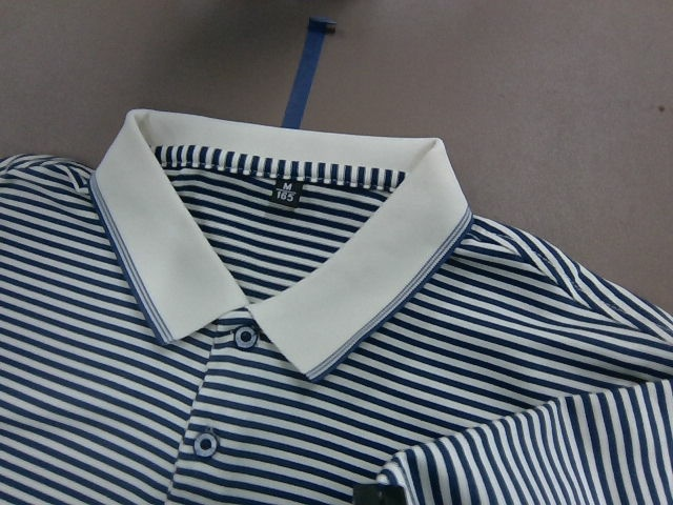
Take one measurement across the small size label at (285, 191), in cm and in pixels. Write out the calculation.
Physical size ≈ 1.4 cm
Endpoints: (273, 188), (300, 195)
Size in the image = sqrt((300 - 273)^2 + (195 - 188)^2) = 28 px
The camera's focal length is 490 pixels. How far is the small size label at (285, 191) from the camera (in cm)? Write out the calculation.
Depth = focal length * physical size / size in the image = 490 * 1.4 / 28 = 24.5 cm
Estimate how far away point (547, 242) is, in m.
0.23
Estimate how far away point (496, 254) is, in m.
0.23
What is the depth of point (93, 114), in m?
0.27
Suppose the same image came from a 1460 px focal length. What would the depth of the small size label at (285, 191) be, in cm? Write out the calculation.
Depth = focal length * physical size / size in the image = 1460 * 1.4 / 28 = 73.0 cm
